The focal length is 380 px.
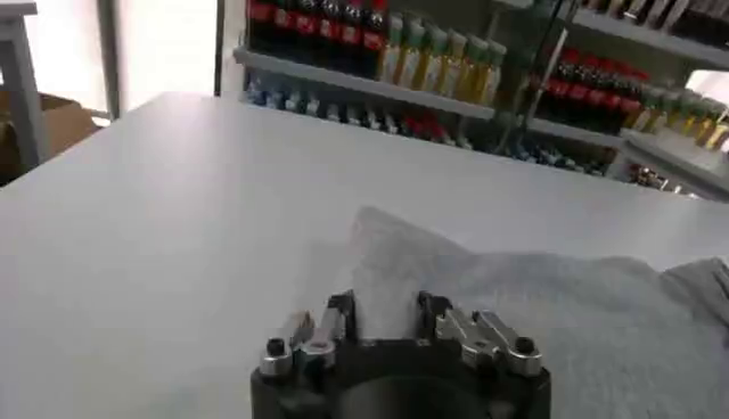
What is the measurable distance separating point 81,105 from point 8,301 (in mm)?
2147

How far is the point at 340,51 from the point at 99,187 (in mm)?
1072

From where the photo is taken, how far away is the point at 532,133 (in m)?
1.582

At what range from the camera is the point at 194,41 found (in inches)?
67.57

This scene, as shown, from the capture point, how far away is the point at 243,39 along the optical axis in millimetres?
1194

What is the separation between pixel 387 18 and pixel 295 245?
1.139 metres

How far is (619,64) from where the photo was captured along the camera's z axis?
55.30 inches

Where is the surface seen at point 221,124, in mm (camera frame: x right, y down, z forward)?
(-165, -103, 430)

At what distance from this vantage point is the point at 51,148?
1.474 meters

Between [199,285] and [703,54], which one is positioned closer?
[199,285]

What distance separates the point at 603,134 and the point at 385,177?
1273mm

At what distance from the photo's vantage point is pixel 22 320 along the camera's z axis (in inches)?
6.85

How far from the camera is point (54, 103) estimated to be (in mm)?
1727

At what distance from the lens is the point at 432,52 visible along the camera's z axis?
123.3 cm

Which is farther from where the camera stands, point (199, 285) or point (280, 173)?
point (280, 173)

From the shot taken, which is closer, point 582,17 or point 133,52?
point 582,17

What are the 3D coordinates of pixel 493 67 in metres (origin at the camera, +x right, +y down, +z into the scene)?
(0.433, -0.496, 1.265)
